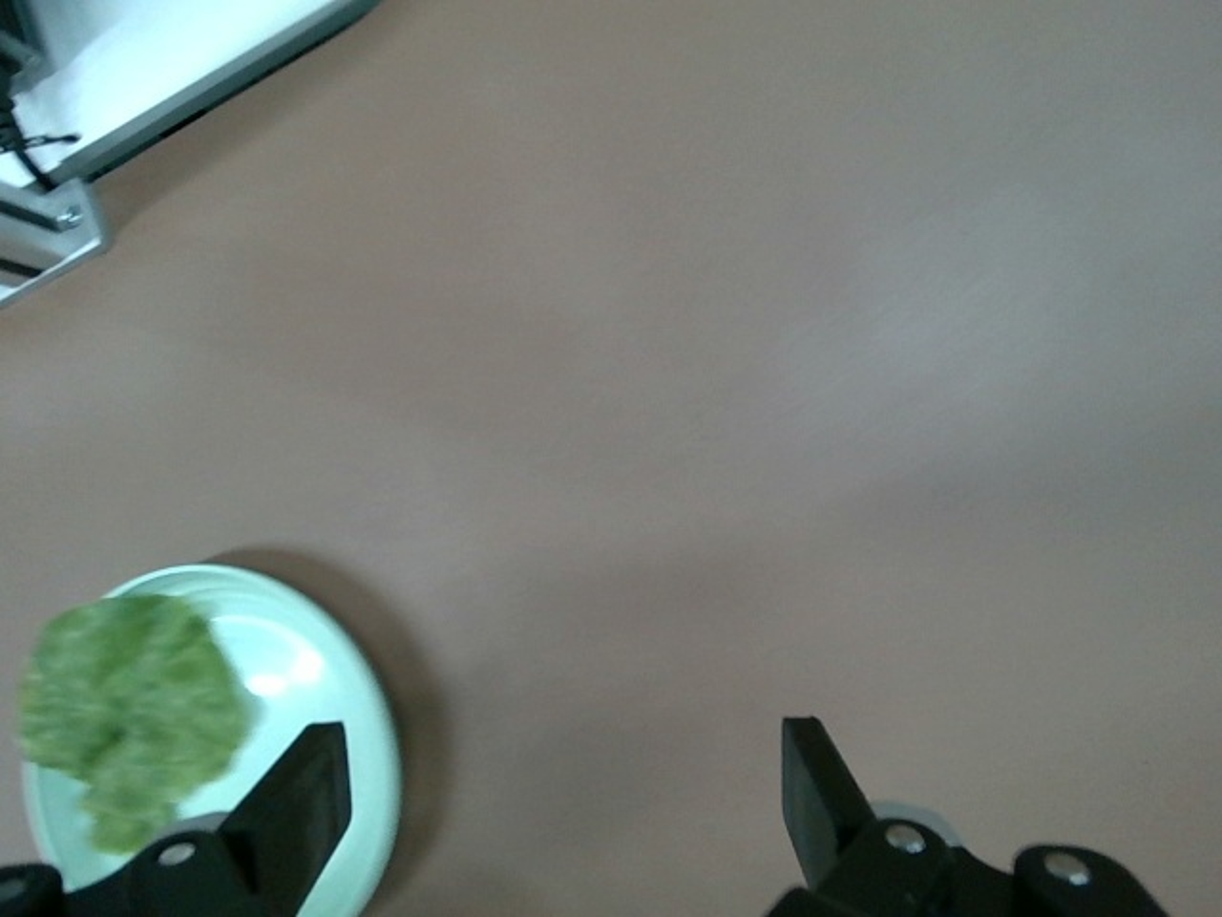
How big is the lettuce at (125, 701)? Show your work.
Actual size: about 10.8 cm
Endpoints: (59, 615), (192, 789)
Size in the image = sqrt((192 - 59)^2 + (789 - 615)^2) = 219 px
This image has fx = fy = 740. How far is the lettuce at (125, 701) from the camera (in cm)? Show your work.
Distance from the camera = focal length * actual size / size in the image = 740 * 10.8 / 219 = 36.5 cm
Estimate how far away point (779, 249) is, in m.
0.332
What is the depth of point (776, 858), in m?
0.329
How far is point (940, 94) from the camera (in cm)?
32.1
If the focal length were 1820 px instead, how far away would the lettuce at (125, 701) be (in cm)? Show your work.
Distance from the camera = focal length * actual size / size in the image = 1820 * 10.8 / 219 = 89.8 cm
